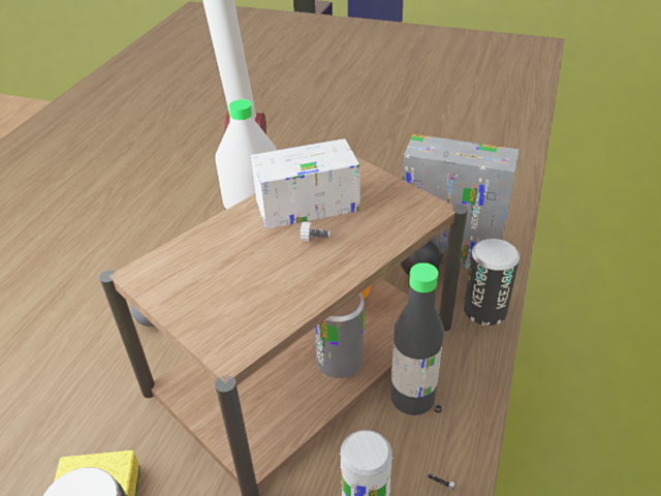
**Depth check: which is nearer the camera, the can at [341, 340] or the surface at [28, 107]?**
can at [341, 340]

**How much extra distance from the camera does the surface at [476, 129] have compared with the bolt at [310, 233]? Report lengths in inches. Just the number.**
24.6

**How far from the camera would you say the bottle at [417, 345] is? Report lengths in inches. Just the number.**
29.5

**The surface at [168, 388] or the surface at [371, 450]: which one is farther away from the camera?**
surface at [168, 388]

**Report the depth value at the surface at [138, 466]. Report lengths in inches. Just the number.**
31.1

